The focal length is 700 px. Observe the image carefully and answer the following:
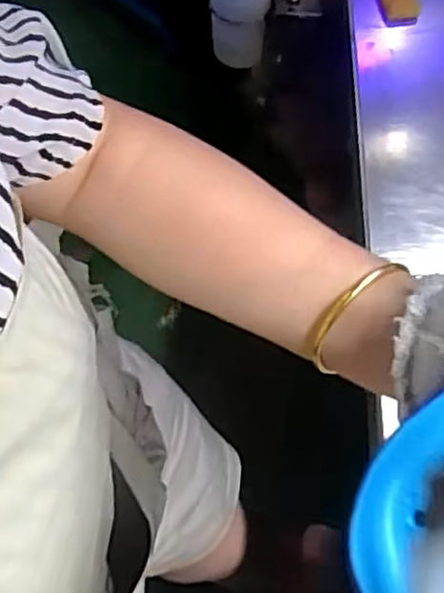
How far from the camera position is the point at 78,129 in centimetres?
31.3

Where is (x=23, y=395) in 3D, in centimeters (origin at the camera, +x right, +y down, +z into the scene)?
(-6.8, 3.1, 25.2)

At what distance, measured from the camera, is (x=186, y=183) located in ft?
1.081

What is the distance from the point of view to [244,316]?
1.139ft

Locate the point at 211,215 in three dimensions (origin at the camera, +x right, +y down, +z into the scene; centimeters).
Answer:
(-0.5, -4.0, 32.7)

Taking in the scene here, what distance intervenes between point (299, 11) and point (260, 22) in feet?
0.155

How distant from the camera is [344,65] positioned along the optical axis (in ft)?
2.453

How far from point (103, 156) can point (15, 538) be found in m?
0.163

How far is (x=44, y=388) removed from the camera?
0.261 m

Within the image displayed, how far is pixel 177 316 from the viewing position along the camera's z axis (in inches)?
50.84

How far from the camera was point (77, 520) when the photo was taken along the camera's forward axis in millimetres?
305

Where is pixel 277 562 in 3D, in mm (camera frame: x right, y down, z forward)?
(67, 308, 918)

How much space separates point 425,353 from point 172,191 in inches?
5.25

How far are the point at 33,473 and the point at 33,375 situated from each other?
0.114 feet

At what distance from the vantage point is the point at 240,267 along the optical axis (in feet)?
1.069

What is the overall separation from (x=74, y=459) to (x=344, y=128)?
62.7 cm

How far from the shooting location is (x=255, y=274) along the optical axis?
32.3 centimetres
